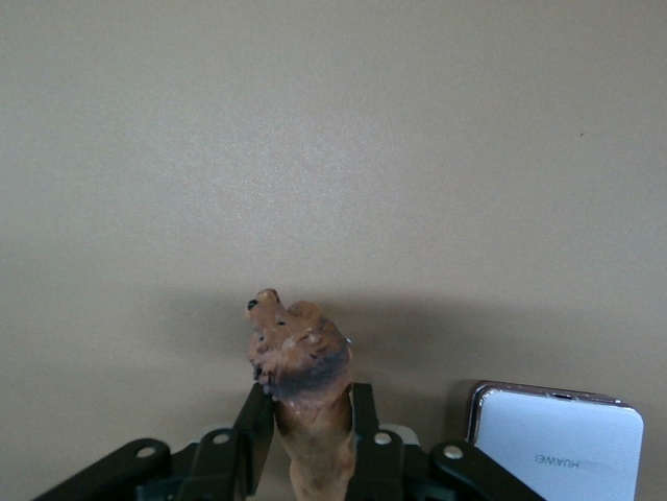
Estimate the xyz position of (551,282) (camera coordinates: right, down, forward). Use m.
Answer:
(0.105, 0.013, 0.196)

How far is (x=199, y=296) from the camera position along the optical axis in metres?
0.196

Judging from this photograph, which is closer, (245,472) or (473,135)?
(245,472)

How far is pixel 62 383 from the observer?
0.648 ft

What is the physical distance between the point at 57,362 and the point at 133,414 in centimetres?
4.5

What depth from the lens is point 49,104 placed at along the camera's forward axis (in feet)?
0.637

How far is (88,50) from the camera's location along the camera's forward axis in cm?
19.3

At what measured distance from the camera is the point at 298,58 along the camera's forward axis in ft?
0.633

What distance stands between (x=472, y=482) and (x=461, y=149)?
14.6cm

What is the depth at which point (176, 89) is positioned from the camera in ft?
0.635

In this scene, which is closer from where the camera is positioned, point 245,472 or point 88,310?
point 245,472

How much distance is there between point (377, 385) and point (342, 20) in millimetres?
177

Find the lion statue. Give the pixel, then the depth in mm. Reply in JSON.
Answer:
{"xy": [302, 356], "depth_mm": 128}

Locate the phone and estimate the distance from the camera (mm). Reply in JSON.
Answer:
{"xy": [558, 447], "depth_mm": 190}

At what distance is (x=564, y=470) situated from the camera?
191 mm

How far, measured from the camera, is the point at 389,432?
12.0cm

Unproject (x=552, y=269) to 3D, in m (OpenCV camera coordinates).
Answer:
(0.105, 0.007, 0.196)

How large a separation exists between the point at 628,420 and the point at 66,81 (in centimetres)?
31.3
